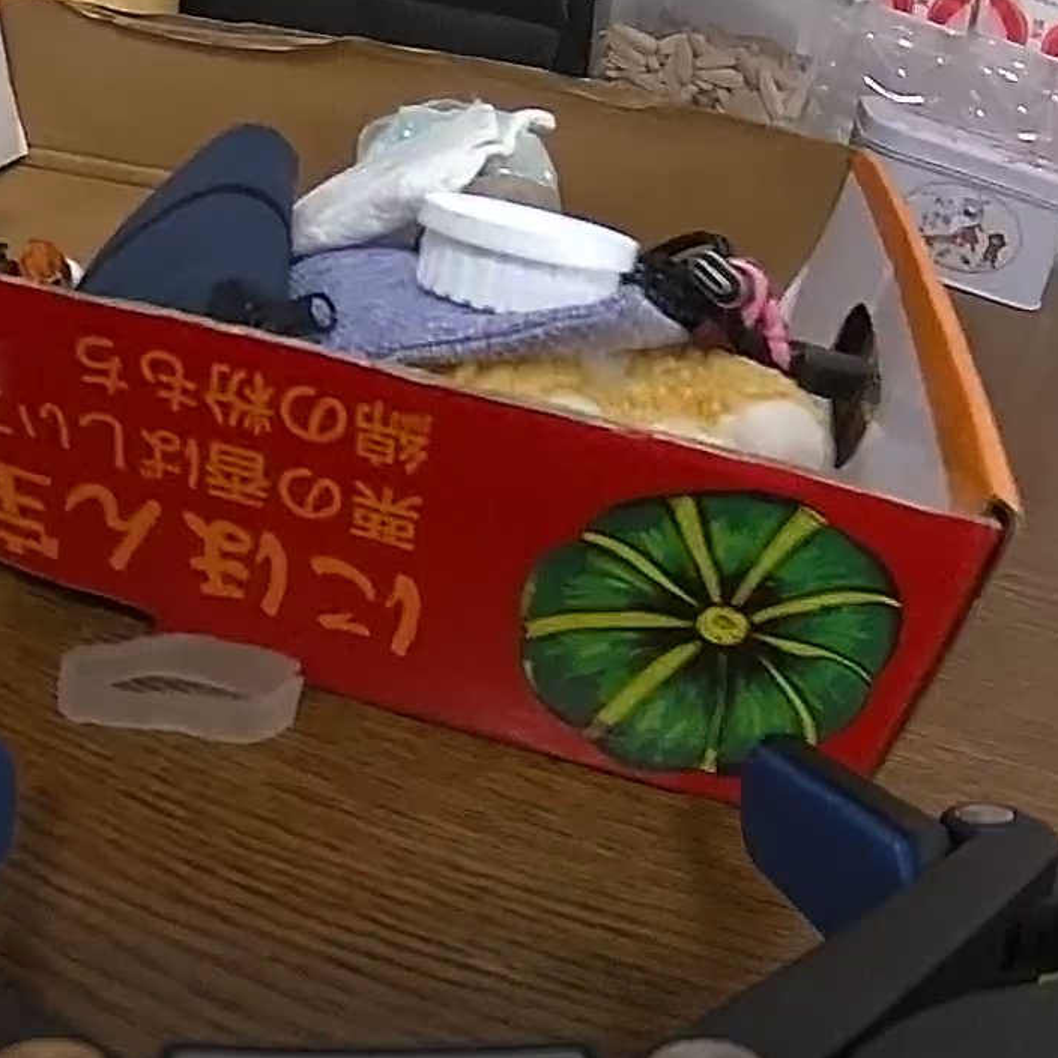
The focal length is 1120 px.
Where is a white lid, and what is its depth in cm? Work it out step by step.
Pixel: (510, 230)
Endpoints: (422, 207), (635, 260)
Size in the image = √((635 - 422)² + (260 - 207)²) = 219 px
Actual size ≈ 4.0 cm
Distance from the camera = focal length × actual size / size in the image = 1120 × 4.0 / 219 = 20.5 cm
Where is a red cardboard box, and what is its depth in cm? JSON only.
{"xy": [634, 603], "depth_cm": 17.1}
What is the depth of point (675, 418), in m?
0.200
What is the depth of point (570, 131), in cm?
35.8
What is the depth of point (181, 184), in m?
0.258
